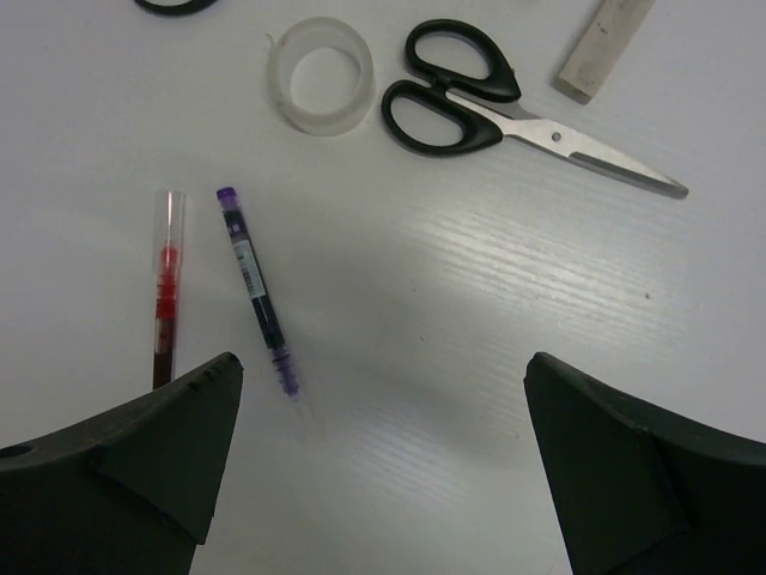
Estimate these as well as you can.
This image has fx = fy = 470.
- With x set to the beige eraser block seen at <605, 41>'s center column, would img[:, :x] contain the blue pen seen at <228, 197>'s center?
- yes
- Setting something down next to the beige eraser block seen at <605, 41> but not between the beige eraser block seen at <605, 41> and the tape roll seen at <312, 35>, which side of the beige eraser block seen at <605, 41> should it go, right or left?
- right
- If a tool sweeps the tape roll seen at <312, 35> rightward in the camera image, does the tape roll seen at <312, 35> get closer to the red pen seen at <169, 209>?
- no
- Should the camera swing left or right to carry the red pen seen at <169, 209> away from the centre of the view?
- right
